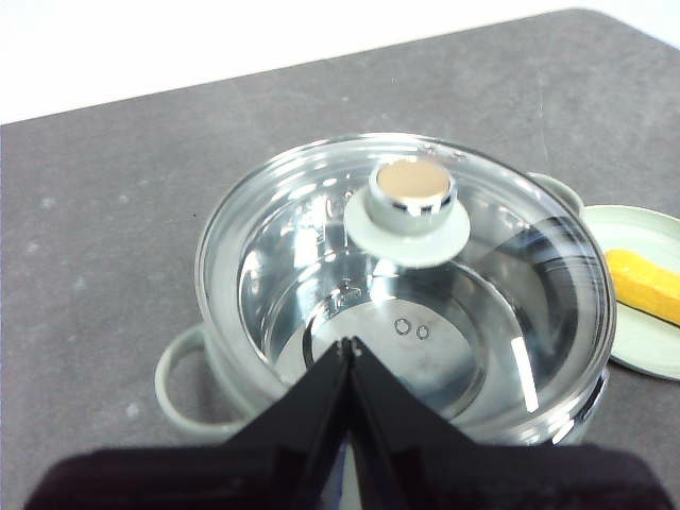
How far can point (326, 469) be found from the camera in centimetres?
9.4

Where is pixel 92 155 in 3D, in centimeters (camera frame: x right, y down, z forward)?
(-32.0, -12.6, 60.9)

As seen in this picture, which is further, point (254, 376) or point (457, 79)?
point (457, 79)

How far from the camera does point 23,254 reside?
48.9 cm

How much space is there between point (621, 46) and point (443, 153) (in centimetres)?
70.3

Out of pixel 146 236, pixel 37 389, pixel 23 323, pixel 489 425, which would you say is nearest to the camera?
pixel 489 425

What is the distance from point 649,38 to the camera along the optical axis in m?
0.861

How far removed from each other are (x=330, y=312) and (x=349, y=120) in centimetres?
38.6

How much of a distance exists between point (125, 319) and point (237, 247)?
0.189m

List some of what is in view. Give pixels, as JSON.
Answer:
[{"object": "lid", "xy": [403, 287]}]

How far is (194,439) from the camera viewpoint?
0.349 metres

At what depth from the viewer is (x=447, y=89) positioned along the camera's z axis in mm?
731

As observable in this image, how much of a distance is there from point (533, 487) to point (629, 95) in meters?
0.818

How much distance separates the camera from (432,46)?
835 mm

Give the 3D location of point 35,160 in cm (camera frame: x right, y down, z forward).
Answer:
(-38.7, -11.8, 60.0)

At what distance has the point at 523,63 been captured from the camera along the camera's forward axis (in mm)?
791

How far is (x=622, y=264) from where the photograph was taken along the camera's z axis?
0.427m

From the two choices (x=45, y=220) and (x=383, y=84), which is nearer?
(x=45, y=220)
